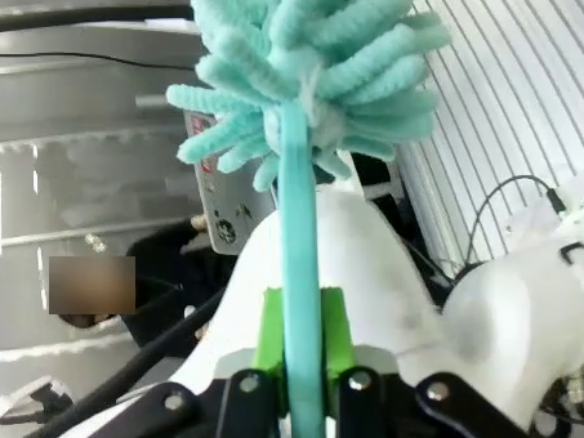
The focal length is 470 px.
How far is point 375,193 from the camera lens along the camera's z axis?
0.764 metres

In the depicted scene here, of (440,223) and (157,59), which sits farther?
(157,59)

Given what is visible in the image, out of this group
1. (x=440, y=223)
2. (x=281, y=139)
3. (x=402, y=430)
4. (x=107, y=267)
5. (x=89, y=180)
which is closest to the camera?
(x=402, y=430)

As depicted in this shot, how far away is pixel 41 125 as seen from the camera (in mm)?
2566

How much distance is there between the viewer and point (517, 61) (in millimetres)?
518

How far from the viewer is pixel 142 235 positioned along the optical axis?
2.595m

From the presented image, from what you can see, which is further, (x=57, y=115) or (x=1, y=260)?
(x=57, y=115)

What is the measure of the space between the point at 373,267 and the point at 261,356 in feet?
0.476

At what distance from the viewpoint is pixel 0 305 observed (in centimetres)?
213.6

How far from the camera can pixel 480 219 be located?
2.021 feet

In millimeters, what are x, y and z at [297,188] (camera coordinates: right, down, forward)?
(1, -8, 123)

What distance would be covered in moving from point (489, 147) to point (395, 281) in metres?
0.419

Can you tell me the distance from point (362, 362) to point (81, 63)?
3.248 metres

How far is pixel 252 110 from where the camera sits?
0.147 meters

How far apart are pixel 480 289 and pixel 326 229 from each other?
13.2 cm

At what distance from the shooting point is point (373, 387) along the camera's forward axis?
0.097m

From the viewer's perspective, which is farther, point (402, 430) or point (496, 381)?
point (496, 381)

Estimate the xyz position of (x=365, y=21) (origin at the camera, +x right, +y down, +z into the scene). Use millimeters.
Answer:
(23, -61, 133)

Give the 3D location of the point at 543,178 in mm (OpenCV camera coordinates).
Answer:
(305, -48, 506)

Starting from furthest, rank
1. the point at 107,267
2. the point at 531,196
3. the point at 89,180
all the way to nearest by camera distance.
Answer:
1. the point at 89,180
2. the point at 107,267
3. the point at 531,196

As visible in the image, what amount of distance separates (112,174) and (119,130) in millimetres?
307

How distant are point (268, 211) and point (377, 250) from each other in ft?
2.519

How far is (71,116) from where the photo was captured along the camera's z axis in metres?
2.664
